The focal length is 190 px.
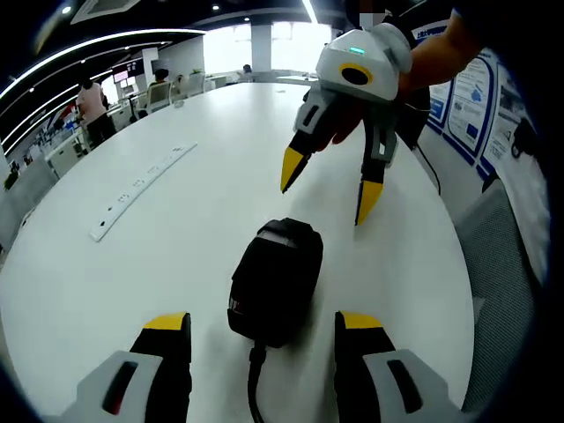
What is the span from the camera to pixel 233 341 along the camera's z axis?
0.136 meters

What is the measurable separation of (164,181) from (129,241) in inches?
5.16

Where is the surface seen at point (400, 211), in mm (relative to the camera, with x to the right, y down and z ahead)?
(211, -22, 250)

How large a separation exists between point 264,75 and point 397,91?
5646 millimetres

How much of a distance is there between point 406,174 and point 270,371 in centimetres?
45.1

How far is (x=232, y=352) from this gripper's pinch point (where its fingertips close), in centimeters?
6.4

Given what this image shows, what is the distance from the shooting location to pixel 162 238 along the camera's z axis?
0.673ft

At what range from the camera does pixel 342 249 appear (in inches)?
7.91

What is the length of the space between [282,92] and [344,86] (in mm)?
1068

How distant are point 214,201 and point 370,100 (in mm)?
229

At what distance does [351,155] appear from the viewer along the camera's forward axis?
1.186ft

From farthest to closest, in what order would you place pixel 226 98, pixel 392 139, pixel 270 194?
1. pixel 226 98
2. pixel 270 194
3. pixel 392 139

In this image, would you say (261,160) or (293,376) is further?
(261,160)

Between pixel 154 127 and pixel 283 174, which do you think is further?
pixel 154 127

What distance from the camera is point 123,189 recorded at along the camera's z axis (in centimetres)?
27.7

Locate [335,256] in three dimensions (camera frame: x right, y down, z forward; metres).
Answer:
(0.072, 0.035, 0.196)

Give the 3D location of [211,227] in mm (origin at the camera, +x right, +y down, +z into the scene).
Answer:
(-72, 4, 219)

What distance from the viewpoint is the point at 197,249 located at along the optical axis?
0.197 m

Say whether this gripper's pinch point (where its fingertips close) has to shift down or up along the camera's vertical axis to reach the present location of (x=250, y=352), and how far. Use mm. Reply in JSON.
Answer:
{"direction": "down", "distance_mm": 47}

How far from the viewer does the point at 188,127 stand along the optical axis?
48.1 cm

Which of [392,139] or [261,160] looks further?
[261,160]

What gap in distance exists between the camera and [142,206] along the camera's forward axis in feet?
0.798

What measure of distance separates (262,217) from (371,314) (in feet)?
0.553

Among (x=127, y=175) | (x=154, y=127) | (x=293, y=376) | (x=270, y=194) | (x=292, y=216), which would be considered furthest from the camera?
(x=154, y=127)

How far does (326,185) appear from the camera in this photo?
28.1cm

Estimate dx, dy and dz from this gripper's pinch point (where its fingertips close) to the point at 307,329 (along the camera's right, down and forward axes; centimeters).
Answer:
(2.9, 3.4, 2.9)

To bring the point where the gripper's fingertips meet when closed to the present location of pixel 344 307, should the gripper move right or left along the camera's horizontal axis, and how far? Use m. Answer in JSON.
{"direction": "right", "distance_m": 0.067}
